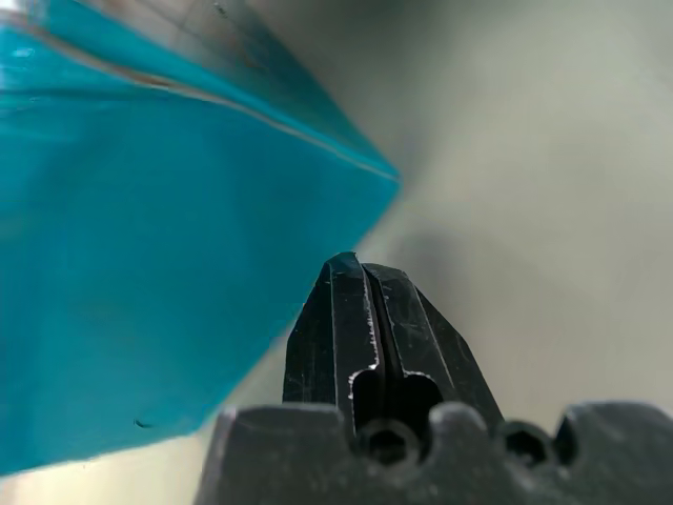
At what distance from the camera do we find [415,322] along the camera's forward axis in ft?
0.222

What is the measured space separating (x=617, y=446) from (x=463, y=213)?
64 millimetres

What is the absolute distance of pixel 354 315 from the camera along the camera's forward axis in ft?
0.220

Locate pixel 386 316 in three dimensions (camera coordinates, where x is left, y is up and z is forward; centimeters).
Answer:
(-0.9, -1.1, 7.0)

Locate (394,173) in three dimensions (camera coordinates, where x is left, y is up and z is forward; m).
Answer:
(-0.017, 0.021, 0.112)

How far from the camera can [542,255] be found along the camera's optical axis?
91 millimetres

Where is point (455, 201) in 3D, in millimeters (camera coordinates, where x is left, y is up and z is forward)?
(-31, 12, 104)

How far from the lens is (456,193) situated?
0.104 metres

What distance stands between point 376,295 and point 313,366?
1.9 centimetres

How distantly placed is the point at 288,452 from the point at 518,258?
2.76 inches

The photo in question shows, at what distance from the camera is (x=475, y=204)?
100 millimetres

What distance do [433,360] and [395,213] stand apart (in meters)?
0.056

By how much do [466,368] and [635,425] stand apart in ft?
0.068

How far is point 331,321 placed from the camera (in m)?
0.066

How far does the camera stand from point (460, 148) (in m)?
0.104

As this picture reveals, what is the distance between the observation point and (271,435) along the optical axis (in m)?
0.048

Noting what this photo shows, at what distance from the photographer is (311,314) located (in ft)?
0.232
